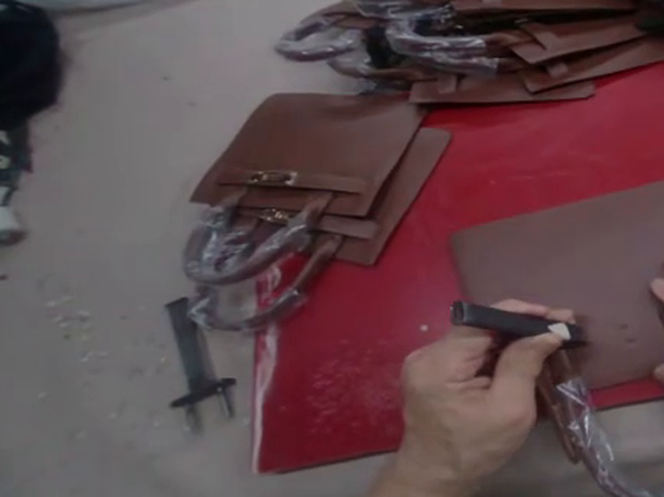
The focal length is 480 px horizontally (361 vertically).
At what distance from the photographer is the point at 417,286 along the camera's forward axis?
15.01 inches

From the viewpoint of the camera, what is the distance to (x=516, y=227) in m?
0.352

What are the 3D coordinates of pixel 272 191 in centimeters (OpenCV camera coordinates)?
(-4.7, -6.6, 47.1)

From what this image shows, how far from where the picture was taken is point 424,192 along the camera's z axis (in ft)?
1.342

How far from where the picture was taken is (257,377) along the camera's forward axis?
428 mm

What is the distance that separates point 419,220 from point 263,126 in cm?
22.7

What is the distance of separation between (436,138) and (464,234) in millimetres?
125

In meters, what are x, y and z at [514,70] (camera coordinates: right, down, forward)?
(0.144, -0.207, 0.386)

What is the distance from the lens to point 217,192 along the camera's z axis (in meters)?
0.510

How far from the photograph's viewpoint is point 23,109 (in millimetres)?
790

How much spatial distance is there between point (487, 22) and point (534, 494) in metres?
0.481

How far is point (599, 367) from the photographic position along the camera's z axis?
28.2 cm

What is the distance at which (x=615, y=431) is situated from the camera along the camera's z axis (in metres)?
0.287

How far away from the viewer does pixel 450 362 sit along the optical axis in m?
0.256

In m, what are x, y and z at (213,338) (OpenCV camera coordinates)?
(-0.087, 0.097, 0.508)
